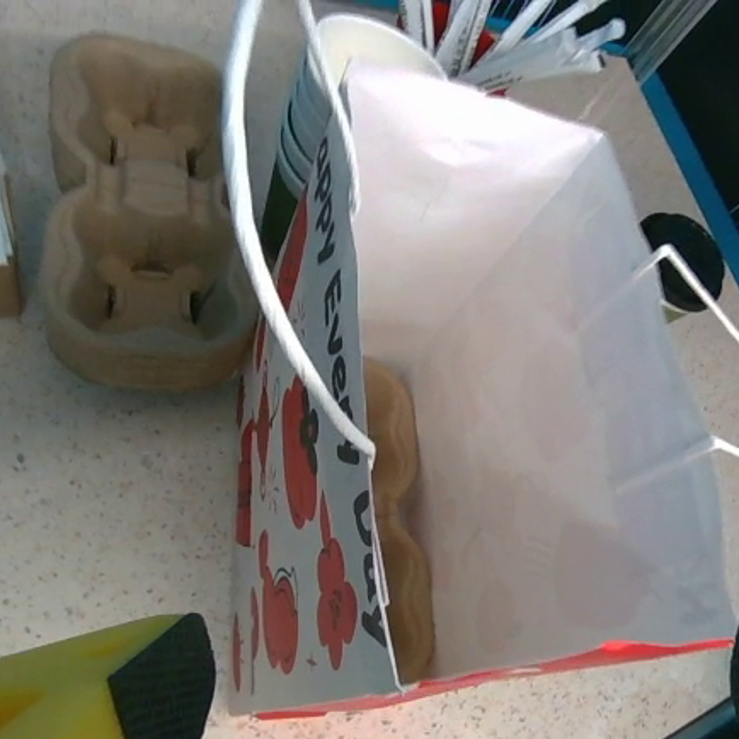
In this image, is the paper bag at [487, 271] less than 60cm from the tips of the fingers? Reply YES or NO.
YES
